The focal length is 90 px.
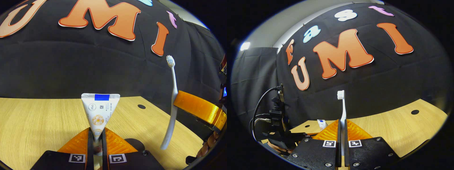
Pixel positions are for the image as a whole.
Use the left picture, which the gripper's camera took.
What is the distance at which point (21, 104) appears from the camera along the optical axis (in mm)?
247

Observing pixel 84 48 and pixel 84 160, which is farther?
pixel 84 48

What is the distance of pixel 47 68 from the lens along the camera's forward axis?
0.31 metres

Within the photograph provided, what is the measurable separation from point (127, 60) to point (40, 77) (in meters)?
0.45

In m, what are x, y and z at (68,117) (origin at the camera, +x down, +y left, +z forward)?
(0.146, 0.174, 0.301)

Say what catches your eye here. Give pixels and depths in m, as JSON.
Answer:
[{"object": "desk", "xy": [29, 125], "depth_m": 0.180}]

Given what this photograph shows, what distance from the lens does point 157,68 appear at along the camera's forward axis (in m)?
0.64

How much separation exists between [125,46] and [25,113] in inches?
23.75

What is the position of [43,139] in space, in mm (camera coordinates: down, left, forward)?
(182, 199, 163)

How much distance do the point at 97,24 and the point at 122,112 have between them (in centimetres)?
49.9

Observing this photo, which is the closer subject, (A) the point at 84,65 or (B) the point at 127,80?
(A) the point at 84,65

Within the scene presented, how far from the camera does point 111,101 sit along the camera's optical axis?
0.11 metres

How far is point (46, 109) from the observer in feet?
0.98

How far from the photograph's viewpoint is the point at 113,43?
40.9cm

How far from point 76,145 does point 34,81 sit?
0.40m

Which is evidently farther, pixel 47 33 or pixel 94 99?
pixel 47 33

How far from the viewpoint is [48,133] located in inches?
7.63

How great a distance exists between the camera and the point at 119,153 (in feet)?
0.23
